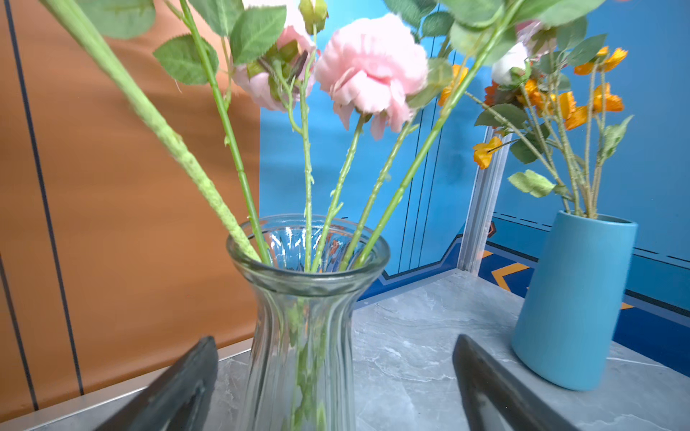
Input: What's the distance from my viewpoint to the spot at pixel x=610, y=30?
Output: 18.3 inches
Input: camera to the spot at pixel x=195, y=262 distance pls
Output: 12.5 inches
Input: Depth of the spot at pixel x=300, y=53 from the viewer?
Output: 7.3 inches
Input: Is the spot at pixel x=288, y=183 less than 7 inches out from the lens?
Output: no
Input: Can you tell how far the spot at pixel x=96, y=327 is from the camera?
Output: 10.8 inches
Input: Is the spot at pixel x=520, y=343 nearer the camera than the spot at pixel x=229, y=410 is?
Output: no
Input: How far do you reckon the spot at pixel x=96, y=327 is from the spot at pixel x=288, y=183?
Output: 10.8 inches
